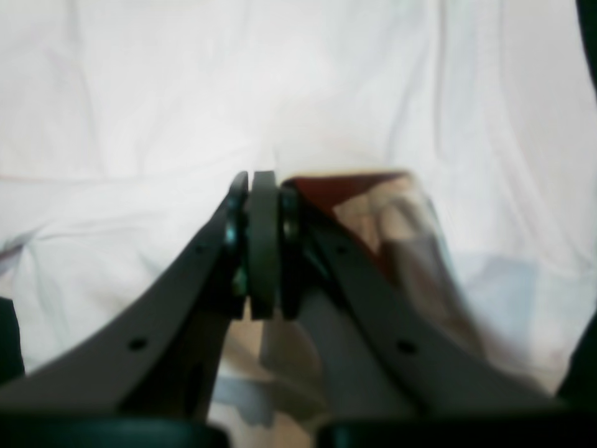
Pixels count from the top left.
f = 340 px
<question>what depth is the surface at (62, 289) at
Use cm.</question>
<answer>17.5 centimetres</answer>
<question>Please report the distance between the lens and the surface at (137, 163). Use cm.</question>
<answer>17.1 centimetres</answer>
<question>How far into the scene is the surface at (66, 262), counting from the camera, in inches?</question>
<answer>6.9 inches</answer>
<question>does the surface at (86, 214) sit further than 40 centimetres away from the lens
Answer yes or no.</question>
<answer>no</answer>
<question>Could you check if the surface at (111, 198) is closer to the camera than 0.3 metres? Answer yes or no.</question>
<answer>yes</answer>
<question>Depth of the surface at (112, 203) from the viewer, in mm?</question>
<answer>173 millimetres</answer>
